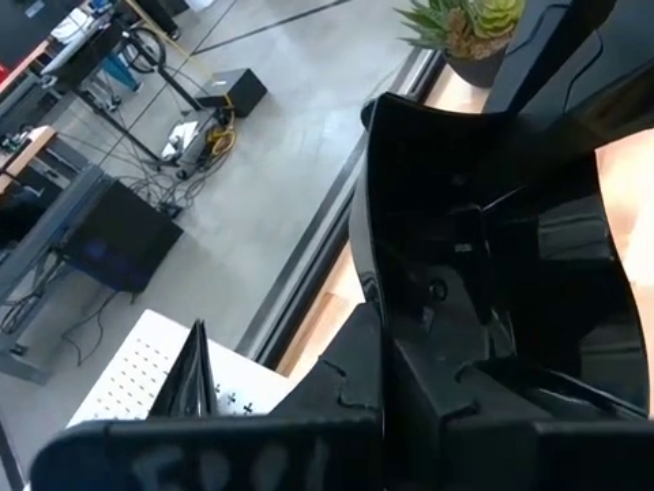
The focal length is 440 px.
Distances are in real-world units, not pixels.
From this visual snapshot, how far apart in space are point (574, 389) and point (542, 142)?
0.071 m

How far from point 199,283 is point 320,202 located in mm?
772

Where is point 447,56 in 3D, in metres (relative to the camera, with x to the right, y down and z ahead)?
(0.137, -0.215, 0.496)

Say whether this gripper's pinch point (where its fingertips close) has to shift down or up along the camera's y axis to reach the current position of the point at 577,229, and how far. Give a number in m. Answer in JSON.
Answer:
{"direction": "up", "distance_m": 0.025}

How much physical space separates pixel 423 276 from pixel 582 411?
57 mm

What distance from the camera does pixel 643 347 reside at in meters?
0.115

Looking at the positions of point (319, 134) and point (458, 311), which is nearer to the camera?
point (458, 311)

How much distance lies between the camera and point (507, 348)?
13.8cm

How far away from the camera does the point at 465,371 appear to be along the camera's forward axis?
0.071m

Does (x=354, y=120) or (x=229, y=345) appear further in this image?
(x=354, y=120)

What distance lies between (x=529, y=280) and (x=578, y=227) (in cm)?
2.1

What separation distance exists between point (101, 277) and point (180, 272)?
16.66 inches

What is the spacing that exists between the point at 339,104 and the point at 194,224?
1.129 meters

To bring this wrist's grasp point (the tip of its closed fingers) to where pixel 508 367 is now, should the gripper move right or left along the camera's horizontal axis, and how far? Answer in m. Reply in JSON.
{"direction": "right", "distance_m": 0.042}

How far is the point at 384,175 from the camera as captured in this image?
0.114m

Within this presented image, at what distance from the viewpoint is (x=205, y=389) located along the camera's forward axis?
0.766 feet

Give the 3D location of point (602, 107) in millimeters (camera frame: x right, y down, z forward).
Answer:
(65, -33, 101)

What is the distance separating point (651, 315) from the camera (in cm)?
28.3

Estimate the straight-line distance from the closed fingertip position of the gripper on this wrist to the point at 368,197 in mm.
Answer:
33

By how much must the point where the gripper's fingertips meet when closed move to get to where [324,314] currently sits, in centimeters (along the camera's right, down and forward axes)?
(-1.7, 5.1, 35.1)

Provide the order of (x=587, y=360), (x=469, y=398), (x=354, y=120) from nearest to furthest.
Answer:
(x=469, y=398) < (x=587, y=360) < (x=354, y=120)

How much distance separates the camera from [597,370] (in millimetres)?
121

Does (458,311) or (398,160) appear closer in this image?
(398,160)

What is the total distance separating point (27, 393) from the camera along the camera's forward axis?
103.62 inches

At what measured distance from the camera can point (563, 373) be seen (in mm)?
128

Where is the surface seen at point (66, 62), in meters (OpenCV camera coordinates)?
(-1.604, -1.129, 2.770)

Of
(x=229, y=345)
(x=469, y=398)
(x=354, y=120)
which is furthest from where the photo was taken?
(x=354, y=120)
